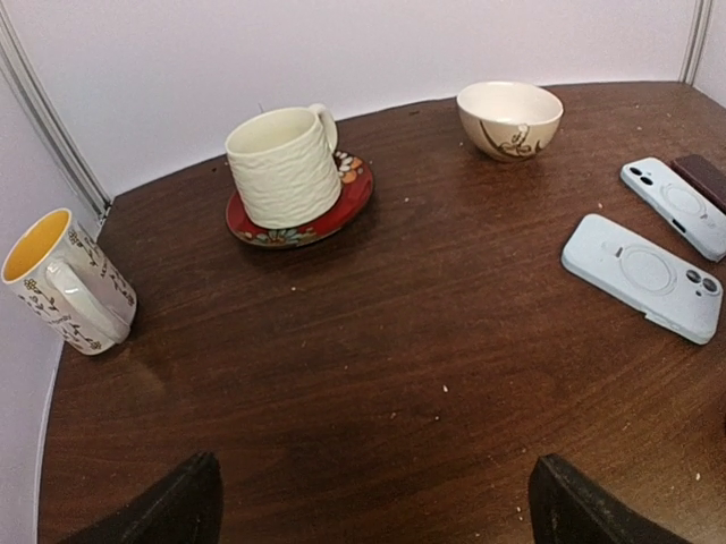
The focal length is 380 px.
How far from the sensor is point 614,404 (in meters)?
0.217

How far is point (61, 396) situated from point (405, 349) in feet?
1.096

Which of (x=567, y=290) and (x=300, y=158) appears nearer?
(x=567, y=290)

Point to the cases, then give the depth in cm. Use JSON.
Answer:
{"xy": [641, 278], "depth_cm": 26.3}

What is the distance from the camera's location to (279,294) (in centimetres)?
32.0

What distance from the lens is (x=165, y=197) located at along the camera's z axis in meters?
0.457

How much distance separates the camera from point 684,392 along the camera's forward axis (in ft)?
0.683

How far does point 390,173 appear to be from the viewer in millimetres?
408

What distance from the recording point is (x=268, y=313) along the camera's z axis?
309 mm

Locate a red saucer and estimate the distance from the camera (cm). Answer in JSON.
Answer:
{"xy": [356, 197], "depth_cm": 36.5}

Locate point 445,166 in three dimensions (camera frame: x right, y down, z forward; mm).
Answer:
(79, -130, 405)

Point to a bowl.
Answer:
(511, 119)

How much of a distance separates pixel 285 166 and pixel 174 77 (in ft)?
0.981

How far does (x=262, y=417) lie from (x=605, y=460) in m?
0.233

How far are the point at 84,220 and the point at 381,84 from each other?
1.641 ft

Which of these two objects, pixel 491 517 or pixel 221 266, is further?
pixel 221 266

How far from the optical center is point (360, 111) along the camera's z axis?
1.774ft

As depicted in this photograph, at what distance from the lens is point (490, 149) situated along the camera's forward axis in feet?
1.232

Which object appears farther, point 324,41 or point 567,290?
point 324,41

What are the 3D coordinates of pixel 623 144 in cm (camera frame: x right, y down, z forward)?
(32.5, -18.1, 40.3)

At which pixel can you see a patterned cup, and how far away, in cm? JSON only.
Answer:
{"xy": [62, 283], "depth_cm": 22.0}
